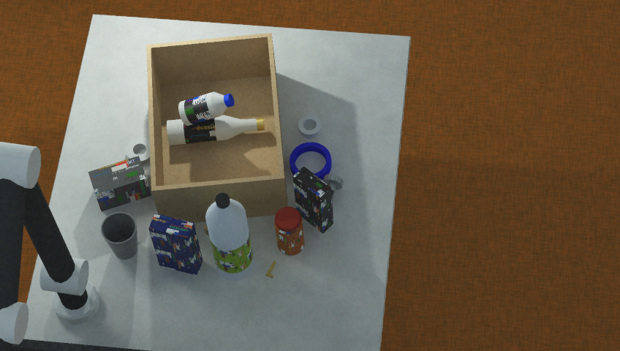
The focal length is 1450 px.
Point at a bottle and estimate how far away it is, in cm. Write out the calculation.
Pixel: (204, 107)
Edges: (180, 114), (233, 98)
Span in pixels = √((233 - 180)² + (114 - 98)²) = 55 px
Physical span ≈ 13.3 cm
Distance from the camera = focal length · physical span / span in pixels = 1450 · 13.3 / 55 = 350.6 cm
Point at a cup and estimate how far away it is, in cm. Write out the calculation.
Pixel: (121, 234)
Edges: (117, 212), (120, 258)
Span in pixels = √((120 - 117)² + (258 - 212)²) = 46 px
Physical span ≈ 10.7 cm
Distance from the camera = focal length · physical span / span in pixels = 1450 · 10.7 / 46 = 337.3 cm
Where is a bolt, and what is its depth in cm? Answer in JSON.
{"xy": [333, 182], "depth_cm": 340.5}
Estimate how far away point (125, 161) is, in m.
3.402
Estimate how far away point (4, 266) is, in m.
2.724
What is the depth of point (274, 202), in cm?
335.8
